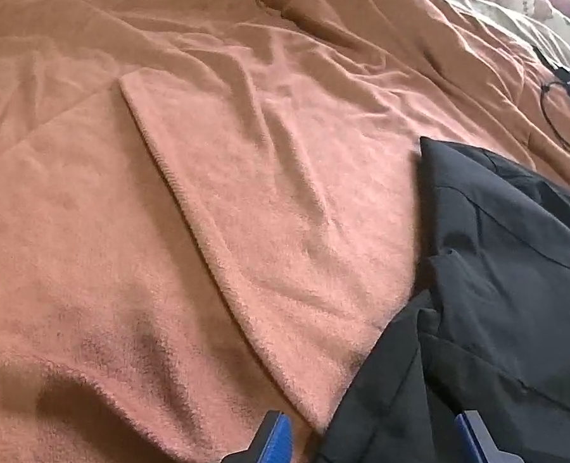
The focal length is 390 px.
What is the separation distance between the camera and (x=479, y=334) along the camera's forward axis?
0.17 metres

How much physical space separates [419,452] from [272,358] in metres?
0.07

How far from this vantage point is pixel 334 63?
38.0 cm

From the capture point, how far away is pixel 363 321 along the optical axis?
187mm

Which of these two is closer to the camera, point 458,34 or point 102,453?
point 102,453

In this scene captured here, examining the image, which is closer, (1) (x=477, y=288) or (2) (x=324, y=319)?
(2) (x=324, y=319)

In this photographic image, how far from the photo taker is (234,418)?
0.14 m

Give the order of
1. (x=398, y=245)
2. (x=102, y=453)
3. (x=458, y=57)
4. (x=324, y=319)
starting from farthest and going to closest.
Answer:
1. (x=458, y=57)
2. (x=398, y=245)
3. (x=324, y=319)
4. (x=102, y=453)

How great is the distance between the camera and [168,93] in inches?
11.07

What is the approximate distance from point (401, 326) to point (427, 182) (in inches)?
5.90

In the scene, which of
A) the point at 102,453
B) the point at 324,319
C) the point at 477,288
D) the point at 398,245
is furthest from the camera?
the point at 398,245

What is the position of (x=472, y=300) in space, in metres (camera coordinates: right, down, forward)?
(0.101, 0.035, 0.192)

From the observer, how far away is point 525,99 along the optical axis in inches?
17.71

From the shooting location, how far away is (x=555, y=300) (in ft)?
0.71

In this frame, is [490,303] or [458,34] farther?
[458,34]

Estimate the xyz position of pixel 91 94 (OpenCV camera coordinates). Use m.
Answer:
(-0.152, -0.112, 0.265)

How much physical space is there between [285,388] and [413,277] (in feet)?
0.36

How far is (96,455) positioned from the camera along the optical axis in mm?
113

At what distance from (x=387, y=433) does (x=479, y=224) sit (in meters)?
0.17

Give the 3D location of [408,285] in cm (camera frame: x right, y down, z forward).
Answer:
(7.0, 3.0, 21.3)

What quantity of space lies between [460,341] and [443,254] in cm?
6.4

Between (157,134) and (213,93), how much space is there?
76 millimetres

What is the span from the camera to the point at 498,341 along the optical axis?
6.99 inches
